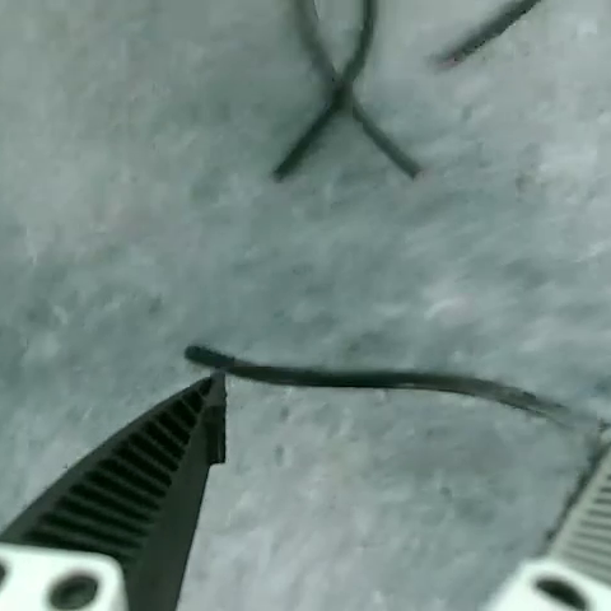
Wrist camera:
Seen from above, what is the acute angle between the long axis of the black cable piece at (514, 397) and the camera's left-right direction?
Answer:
7°
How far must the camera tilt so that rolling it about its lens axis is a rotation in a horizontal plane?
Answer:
4°
